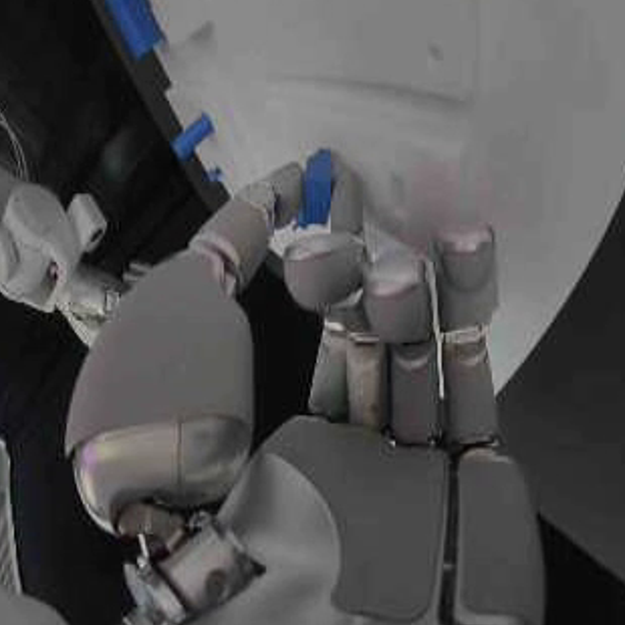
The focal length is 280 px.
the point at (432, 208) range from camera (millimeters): 99
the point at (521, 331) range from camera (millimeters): 109
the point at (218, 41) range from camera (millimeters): 126
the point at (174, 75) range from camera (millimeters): 214
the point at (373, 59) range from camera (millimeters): 71
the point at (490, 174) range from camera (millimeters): 74
